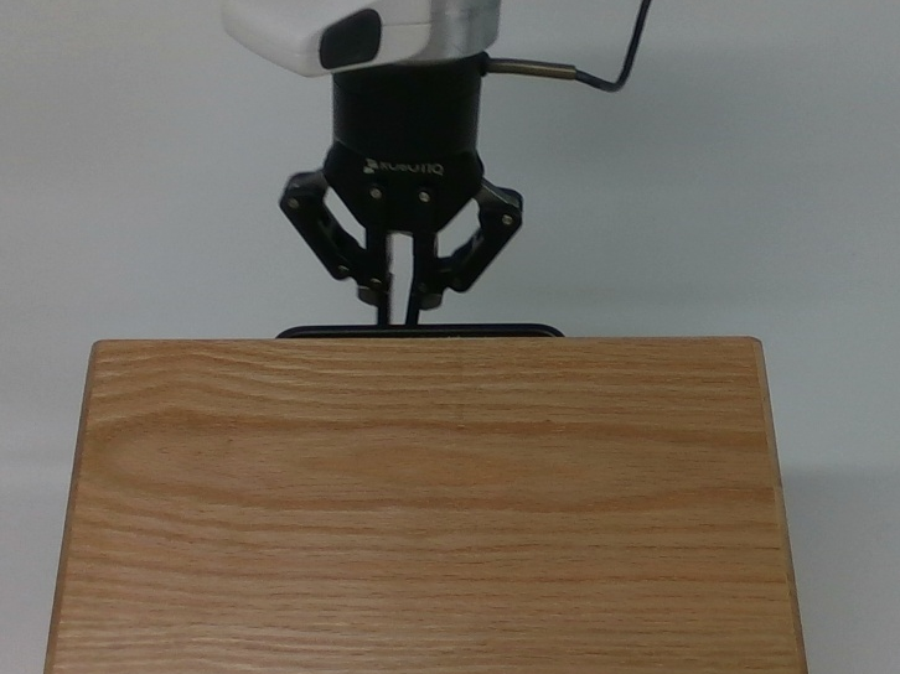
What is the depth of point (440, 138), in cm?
53.1
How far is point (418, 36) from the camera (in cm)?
48.8
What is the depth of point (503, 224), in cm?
57.8
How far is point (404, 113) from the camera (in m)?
0.520
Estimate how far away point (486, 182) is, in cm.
57.8
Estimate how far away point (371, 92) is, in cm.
51.6
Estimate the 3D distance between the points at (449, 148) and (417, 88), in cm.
3.7
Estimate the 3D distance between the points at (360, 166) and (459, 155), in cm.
5.4
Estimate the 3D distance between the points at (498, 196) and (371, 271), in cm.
8.2
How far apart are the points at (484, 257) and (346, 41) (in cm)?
15.7
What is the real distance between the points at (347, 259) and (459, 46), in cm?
14.7
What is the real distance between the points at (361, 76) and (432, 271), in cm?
12.3
